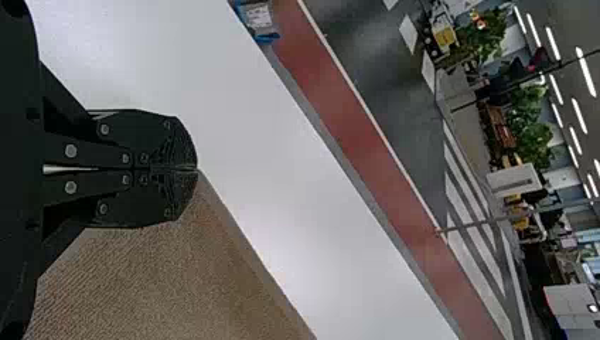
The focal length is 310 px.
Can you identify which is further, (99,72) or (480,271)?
(480,271)

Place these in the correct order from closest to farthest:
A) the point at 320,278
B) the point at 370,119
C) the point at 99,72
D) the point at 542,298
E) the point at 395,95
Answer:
the point at 99,72 → the point at 320,278 → the point at 370,119 → the point at 395,95 → the point at 542,298

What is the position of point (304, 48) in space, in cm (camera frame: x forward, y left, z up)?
(246.9, -3.8, 96.7)

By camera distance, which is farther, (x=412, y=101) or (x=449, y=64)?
(x=449, y=64)

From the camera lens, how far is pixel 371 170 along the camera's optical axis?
8.673 ft

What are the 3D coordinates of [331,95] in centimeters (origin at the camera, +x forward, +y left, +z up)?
(255.2, -26.3, 60.8)

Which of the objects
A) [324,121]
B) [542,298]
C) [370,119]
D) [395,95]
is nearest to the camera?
[324,121]

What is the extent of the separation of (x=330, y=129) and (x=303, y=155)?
1.92 metres

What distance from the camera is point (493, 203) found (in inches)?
263.78

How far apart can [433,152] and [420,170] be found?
974mm

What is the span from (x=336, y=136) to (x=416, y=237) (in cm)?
138.4

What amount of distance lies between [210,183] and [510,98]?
43.857 feet

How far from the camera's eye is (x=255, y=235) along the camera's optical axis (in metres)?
0.32

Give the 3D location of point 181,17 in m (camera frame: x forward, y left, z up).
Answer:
(0.337, 0.131, 0.167)

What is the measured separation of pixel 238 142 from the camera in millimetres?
345

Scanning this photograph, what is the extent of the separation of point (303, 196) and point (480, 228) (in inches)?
224.58

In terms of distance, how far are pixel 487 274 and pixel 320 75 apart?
4026 mm

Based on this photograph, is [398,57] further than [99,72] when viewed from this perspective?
Yes

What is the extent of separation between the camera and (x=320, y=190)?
1.402 ft

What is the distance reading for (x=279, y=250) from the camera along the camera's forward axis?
34.0cm

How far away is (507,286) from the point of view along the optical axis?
5160 millimetres

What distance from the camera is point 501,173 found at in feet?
21.60

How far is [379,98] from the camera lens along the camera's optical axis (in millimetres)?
3474
